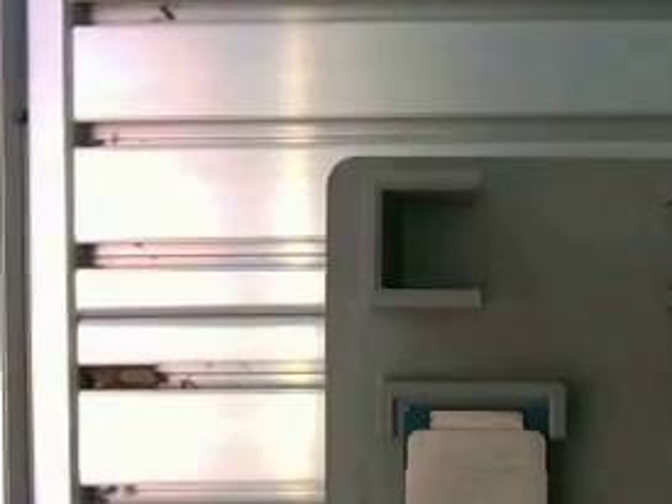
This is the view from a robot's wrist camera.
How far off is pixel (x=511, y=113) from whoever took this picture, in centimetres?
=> 31.4cm
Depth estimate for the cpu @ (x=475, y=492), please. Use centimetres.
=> 29.1cm
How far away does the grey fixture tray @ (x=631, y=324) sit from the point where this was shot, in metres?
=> 0.302m
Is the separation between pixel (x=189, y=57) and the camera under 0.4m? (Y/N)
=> Y
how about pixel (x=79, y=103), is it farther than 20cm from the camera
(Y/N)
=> Y
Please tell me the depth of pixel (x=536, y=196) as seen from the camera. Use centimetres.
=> 30.6cm
